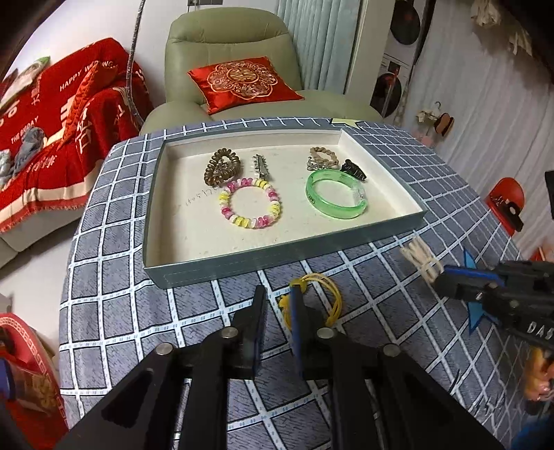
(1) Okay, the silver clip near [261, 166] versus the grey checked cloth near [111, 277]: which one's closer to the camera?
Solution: grey checked cloth
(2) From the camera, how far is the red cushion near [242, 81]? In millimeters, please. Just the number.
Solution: 711
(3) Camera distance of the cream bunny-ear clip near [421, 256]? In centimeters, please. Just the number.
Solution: 14.5
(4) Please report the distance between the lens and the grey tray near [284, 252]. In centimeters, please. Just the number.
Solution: 16.5
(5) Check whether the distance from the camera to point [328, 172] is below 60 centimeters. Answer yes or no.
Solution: Yes
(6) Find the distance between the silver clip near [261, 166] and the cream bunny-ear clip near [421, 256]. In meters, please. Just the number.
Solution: 0.205
